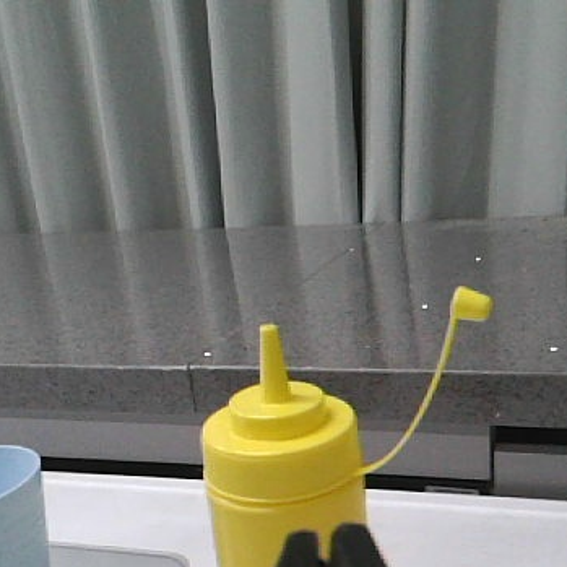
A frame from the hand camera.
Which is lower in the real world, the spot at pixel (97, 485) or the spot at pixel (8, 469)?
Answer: the spot at pixel (97, 485)
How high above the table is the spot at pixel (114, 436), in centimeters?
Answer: approximately 3.2 centimeters
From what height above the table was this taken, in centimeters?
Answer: approximately 28.8 centimeters
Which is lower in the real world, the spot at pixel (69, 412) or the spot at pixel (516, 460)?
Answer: the spot at pixel (516, 460)
